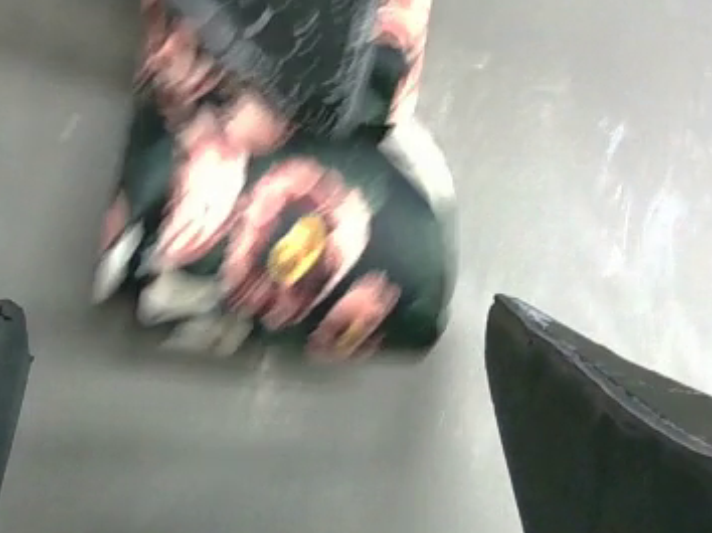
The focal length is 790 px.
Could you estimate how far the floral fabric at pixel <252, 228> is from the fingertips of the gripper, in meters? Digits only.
0.027
